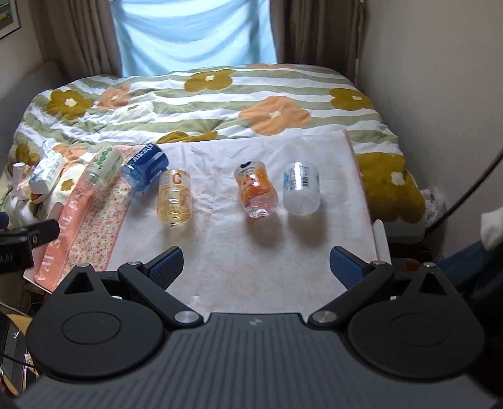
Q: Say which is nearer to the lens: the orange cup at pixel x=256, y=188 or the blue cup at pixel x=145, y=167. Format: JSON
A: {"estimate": "orange cup"}
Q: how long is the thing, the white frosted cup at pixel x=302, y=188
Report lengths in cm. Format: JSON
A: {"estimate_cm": 8.9}
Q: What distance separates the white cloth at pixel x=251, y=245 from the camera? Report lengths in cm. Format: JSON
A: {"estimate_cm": 35.9}
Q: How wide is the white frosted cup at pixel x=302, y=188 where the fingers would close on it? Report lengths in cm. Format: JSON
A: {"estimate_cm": 5.7}
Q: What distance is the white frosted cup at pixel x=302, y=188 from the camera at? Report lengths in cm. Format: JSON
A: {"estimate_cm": 35.2}
